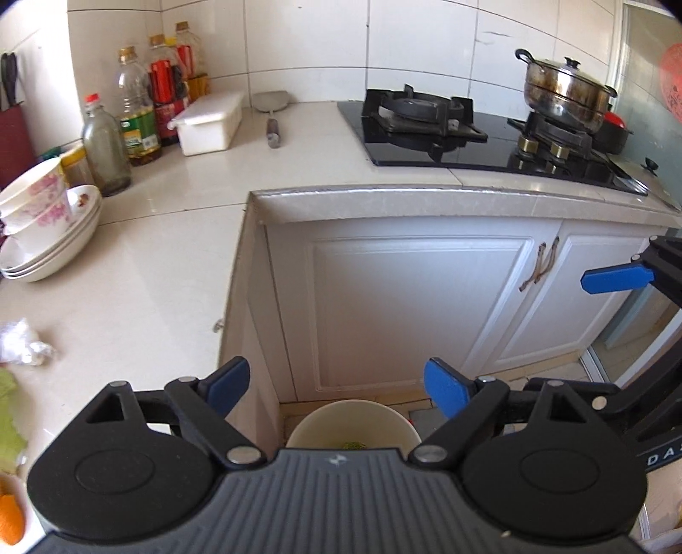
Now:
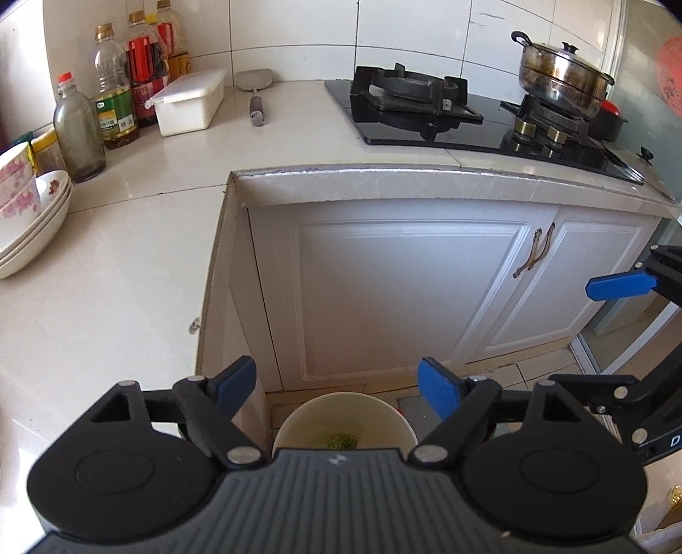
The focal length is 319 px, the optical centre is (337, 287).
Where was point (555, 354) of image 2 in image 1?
[566, 368]
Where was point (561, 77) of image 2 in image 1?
[563, 93]
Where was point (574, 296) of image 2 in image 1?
[582, 308]
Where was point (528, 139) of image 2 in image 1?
[531, 156]
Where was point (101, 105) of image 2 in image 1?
[126, 124]
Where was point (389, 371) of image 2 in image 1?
[400, 384]
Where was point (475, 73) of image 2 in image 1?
[482, 91]
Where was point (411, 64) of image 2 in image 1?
[420, 85]
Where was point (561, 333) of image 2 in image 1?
[571, 346]
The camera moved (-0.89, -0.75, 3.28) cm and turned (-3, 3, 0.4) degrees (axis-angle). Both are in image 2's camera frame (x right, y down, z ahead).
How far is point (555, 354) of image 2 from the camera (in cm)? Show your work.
Match in image 1: (566, 368)
Lens distortion: too large to triangulate
Depth ≈ 113.9 cm
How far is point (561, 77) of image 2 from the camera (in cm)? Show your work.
Match in image 1: (563, 93)
Lens distortion: too large to triangulate
Depth ≈ 49.4 cm
